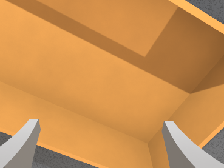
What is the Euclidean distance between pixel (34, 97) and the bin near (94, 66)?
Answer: 9.9 centimetres
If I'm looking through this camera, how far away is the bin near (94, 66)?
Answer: 29.0 centimetres
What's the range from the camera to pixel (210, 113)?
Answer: 26.0 centimetres
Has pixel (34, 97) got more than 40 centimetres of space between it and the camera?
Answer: no
